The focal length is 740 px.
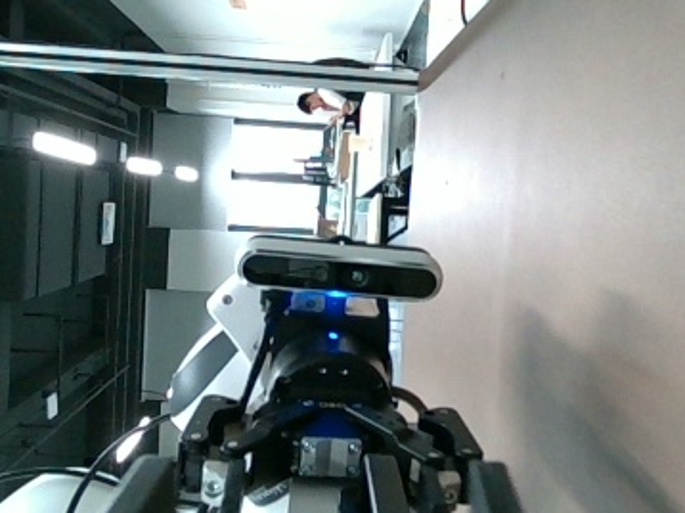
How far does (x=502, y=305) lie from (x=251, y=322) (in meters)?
0.377

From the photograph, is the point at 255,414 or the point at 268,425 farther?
the point at 255,414

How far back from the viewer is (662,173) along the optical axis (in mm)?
376

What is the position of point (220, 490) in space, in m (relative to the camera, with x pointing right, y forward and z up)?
(-0.046, 0.290, -0.090)

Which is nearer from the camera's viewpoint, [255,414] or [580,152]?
[255,414]

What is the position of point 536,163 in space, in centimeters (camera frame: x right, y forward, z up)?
(16.1, 60.4, 7.7)

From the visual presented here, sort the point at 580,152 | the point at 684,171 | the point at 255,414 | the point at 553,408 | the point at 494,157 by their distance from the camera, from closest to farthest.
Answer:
the point at 255,414
the point at 684,171
the point at 580,152
the point at 553,408
the point at 494,157

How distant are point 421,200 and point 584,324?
0.835 m

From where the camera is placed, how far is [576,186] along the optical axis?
0.505 meters

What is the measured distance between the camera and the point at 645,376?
388 mm

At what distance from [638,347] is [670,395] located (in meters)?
0.041

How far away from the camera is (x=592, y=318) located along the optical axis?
0.467m

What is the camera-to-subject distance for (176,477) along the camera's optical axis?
15.4 cm

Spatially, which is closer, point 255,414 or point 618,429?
point 255,414

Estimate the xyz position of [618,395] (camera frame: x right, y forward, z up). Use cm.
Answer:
(15.9, 42.2, -8.0)

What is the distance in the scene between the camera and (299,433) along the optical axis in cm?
28.2

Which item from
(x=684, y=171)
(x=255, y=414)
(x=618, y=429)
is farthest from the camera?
(x=618, y=429)

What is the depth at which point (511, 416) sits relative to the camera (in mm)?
654

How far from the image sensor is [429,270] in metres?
0.341

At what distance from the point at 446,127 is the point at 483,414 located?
47.4cm

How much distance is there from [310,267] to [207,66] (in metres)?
1.098

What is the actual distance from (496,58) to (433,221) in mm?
426

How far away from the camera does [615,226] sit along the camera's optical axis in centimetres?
43.7
